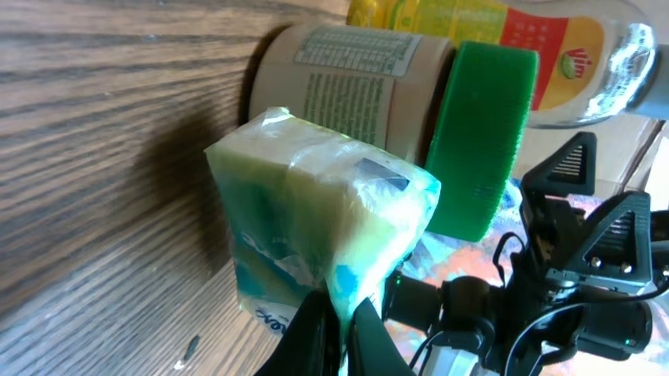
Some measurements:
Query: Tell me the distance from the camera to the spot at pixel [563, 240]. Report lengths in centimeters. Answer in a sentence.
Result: The spot at pixel [563, 240] sits about 29.0cm away.
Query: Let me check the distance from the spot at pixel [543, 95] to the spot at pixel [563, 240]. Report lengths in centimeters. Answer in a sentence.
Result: It comes to 19.0cm.
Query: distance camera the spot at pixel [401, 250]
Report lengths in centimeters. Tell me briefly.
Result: Around 8.4cm.
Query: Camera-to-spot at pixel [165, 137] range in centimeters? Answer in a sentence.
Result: It's about 8.8cm away.
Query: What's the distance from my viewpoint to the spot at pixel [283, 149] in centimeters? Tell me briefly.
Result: Approximately 8.4cm.
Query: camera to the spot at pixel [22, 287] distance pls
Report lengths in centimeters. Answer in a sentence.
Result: Its depth is about 6.6cm.
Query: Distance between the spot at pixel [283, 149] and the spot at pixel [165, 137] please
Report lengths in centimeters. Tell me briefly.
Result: roughly 3.2cm
